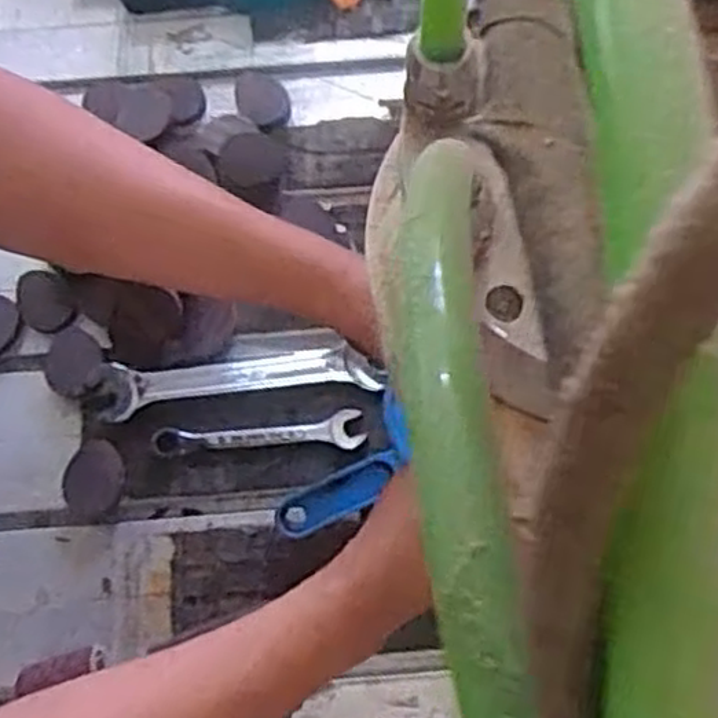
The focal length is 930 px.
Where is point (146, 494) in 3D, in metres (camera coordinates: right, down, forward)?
(-0.131, 0.083, 0.595)

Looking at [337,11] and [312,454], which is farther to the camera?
[337,11]

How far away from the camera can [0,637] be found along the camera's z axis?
581mm

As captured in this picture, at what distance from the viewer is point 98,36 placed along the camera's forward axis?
0.680m

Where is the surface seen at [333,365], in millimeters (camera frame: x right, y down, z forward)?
(-16, 3, 597)

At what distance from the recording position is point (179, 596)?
0.581 metres

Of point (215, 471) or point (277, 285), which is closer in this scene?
point (277, 285)

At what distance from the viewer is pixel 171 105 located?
66.0cm

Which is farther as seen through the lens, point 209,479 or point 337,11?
point 337,11

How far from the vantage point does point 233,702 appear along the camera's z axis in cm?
43.4

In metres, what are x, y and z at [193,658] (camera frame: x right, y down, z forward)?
(-0.075, 0.136, 0.444)

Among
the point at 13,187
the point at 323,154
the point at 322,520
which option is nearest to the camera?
the point at 13,187

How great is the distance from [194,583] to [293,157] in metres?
0.286

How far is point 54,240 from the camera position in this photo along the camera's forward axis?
46.0cm

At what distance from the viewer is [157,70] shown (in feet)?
2.200

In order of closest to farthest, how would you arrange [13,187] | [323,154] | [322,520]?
[13,187] < [322,520] < [323,154]

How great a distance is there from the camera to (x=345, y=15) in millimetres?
663

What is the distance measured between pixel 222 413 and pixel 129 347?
76 millimetres

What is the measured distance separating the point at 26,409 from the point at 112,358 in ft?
0.209

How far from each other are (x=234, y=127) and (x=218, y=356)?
160 millimetres

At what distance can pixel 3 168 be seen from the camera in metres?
0.436

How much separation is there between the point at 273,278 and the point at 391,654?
0.250 meters

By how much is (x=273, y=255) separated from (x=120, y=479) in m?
0.216
